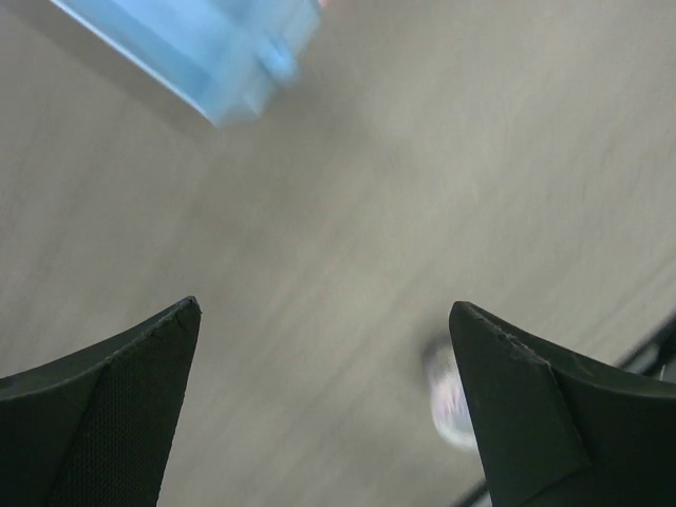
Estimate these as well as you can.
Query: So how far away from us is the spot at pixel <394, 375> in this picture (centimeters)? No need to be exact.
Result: It's roughly 33 centimeters from the lens.
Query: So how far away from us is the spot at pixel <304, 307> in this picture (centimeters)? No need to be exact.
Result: It's roughly 31 centimeters from the lens.
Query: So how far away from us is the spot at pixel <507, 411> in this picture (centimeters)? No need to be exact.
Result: It's roughly 10 centimeters from the lens.
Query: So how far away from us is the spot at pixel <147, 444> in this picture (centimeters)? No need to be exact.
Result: It's roughly 11 centimeters from the lens.
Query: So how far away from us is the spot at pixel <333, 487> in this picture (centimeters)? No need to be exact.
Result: It's roughly 36 centimeters from the lens.
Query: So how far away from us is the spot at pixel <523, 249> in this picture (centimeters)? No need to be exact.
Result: It's roughly 29 centimeters from the lens.
